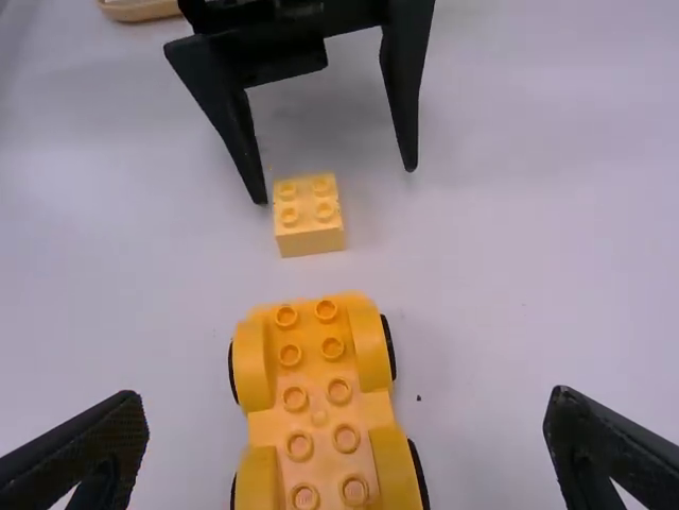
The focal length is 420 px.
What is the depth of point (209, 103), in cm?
18.4
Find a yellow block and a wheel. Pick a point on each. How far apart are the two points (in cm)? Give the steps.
Yellow block: pixel (308, 213), depth: about 19.8 cm
Wheel: pixel (393, 358), depth: about 16.2 cm
Offset in the image plane: about 7.0 cm
Depth offset = 19.8 - 16.2 = 3.6 cm
Distance = sqrt(offset in the image plane^2 + depth offset^2) = sqrt(7.0^2 + 3.6^2) = 7.9 cm
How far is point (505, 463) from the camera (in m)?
0.152
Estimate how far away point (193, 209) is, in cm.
22.9
